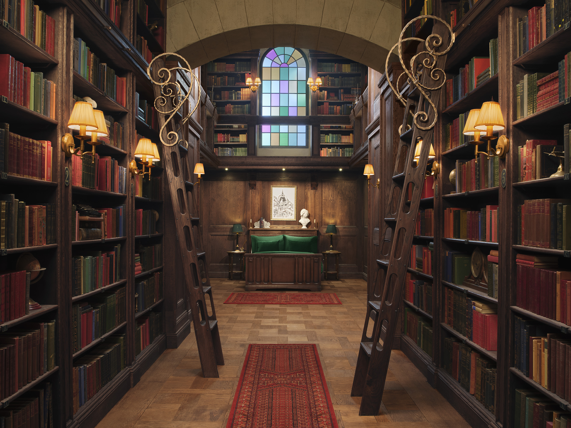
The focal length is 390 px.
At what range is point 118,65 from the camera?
3351mm

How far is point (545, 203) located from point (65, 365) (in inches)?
114

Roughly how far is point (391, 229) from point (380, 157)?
1.00m

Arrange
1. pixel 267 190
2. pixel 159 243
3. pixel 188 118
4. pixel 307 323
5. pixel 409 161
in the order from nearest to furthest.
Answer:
pixel 409 161 < pixel 188 118 < pixel 159 243 < pixel 307 323 < pixel 267 190

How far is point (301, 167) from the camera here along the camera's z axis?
931 cm

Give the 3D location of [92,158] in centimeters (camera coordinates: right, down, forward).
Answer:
(-142, -41, 285)

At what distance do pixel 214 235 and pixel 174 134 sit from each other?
666 cm

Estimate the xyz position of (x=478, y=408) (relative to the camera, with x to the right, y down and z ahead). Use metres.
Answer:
(1.30, 1.31, 2.63)

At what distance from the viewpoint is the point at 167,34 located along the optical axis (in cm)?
438

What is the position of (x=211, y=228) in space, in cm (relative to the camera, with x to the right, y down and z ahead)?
(-185, 35, 974)

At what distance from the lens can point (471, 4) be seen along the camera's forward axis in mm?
2879

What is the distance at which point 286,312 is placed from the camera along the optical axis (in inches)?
245

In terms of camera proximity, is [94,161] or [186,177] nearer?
[94,161]

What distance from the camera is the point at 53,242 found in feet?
7.57

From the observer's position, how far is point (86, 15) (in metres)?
2.54

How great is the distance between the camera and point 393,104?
4.56m

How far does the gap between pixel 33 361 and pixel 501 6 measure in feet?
11.1

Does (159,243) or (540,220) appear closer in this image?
(540,220)

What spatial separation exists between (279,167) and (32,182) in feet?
24.3

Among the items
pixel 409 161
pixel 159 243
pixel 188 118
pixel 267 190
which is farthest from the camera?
pixel 267 190

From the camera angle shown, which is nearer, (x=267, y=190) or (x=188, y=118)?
(x=188, y=118)

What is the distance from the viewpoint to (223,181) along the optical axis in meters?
9.83

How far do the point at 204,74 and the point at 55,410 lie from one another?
8.15 m
